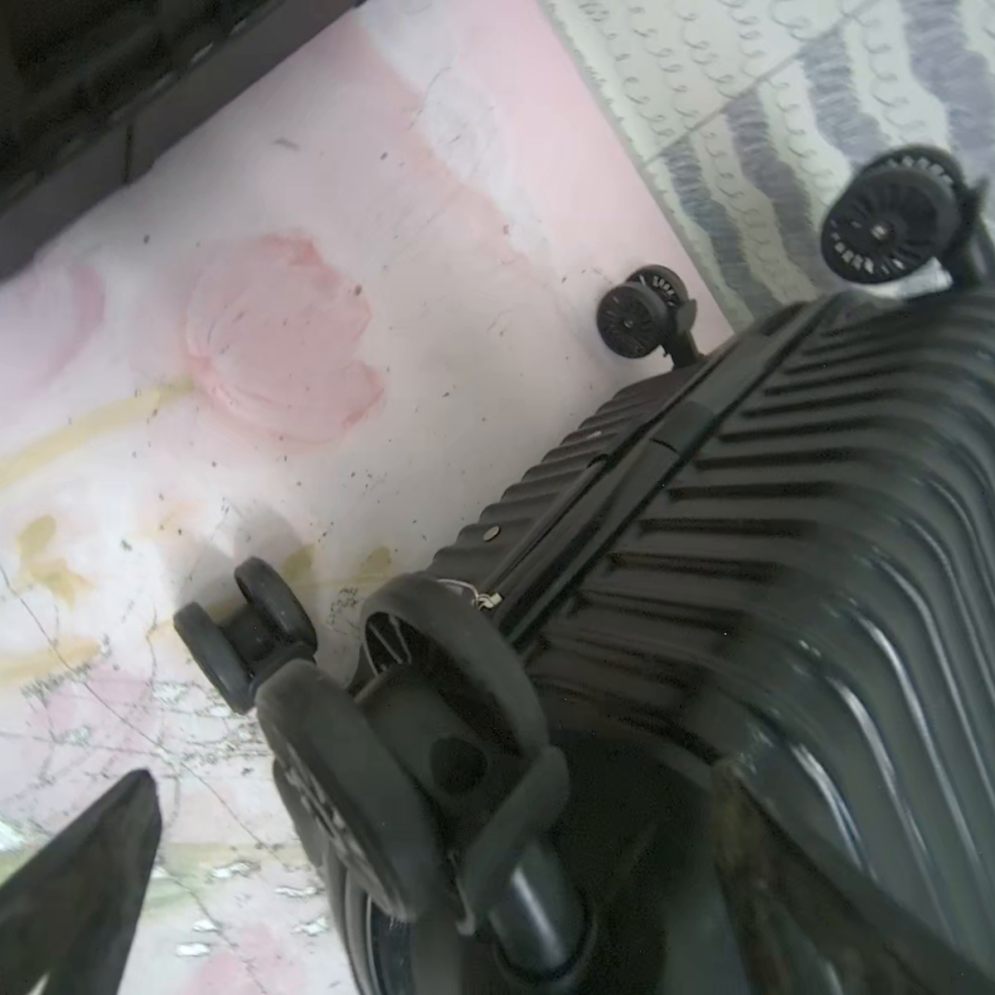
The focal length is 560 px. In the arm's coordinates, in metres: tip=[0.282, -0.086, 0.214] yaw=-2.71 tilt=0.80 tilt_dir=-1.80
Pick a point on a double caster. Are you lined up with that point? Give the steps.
Double caster: pixel (408, 690)
Spot straight below the gripper: (431, 797)
Gap right in the image: about 0.004 m
Gap up in the image: about 0.014 m
Image right, in the arm's axes = (cos(yaw), sin(yaw)) = (cos(-2.71), sin(-2.71)) = (-0.908, -0.418)
Image up, in the arm's axes = (-sin(yaw), cos(yaw)) = (0.418, -0.908)
Move = gap right * image right + gap up * image up = 0.004 * (-0.908, -0.418) + 0.014 * (0.418, -0.908) = (0.002, -0.014) m
Target = tip + move = (0.282, -0.086) + (0.002, -0.014) = (0.284, -0.100) m
Length of the move = sqrt(0.002^2 + (-0.014)^2) = 0.014 m
Lined up (within 0.02 m)? 0.014 < 0.02, so yes
